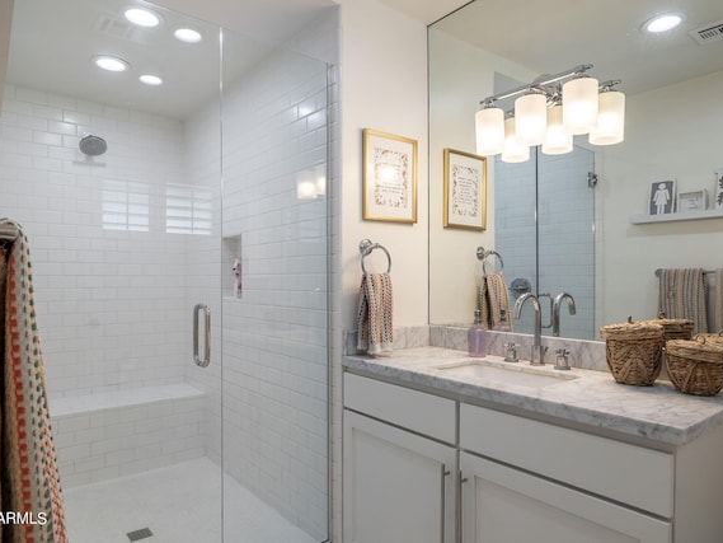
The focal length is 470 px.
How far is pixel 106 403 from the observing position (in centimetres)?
233

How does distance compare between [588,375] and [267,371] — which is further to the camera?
[267,371]

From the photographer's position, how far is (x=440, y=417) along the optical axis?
1.70m

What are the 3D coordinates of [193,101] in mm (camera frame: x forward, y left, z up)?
(2404, 866, 879)

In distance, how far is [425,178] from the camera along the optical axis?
2.51 meters

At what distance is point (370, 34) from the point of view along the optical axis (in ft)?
7.50

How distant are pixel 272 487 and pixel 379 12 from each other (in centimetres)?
244

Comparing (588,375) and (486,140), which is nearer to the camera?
(588,375)

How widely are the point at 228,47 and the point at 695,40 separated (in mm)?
1932

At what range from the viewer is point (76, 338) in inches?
87.5

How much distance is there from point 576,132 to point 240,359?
6.14 feet

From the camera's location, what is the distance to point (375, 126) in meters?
2.30

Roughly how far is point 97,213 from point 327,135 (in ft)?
3.95

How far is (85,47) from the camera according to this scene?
203cm

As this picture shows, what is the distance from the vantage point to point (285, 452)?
233cm

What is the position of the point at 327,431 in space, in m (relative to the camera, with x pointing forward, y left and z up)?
(2.23, 0.16, -0.77)

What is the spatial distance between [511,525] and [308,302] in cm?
129

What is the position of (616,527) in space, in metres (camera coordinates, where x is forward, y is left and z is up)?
(1.22, -0.67, -0.67)

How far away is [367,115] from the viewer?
7.45ft

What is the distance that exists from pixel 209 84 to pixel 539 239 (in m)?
1.78

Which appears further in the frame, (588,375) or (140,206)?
(140,206)
